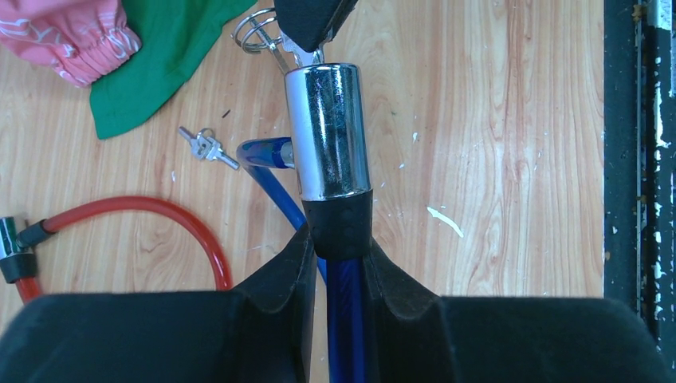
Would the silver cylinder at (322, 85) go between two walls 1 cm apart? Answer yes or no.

No.

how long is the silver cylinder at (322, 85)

My estimate is 4.0 cm.

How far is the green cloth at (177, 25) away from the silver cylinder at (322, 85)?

About 28.7 cm, straight-line.

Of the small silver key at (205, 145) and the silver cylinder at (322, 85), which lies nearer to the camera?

The silver cylinder, I think.

